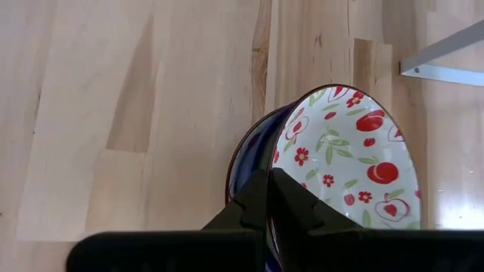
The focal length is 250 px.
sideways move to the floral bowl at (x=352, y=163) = right by 0.06 meters
